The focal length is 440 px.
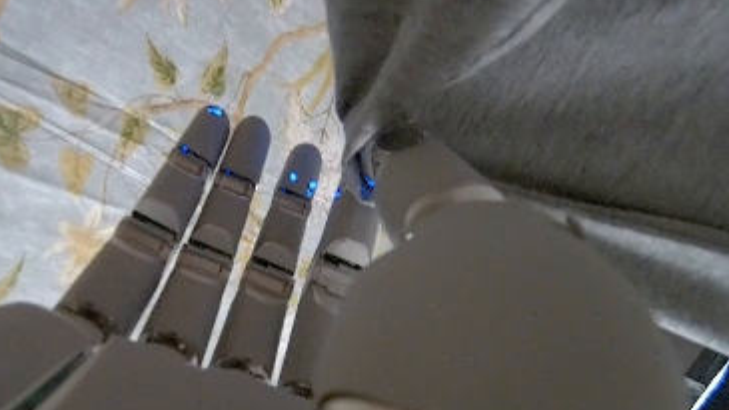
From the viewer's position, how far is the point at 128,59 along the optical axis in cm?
33.6

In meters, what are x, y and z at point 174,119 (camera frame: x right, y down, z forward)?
(-0.170, -0.071, 0.380)

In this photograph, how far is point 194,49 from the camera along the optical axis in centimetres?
37.4

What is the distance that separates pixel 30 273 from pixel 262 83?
0.266 metres

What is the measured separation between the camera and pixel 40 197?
31.5 cm

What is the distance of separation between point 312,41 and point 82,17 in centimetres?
22.2

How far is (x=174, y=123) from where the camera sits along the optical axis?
381mm

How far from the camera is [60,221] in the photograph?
331 millimetres

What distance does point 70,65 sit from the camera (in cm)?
30.5

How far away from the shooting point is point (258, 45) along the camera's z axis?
1.384 feet

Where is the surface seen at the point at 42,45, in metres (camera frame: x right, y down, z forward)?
(-0.227, -0.106, 0.289)

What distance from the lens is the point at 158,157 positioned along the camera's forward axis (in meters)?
0.379

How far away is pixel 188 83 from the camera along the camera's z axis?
37.9cm

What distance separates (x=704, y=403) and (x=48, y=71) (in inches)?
69.23

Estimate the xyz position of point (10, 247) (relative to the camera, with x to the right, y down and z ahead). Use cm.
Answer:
(-28.4, 2.9, 30.8)

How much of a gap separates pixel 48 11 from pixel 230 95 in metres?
0.160
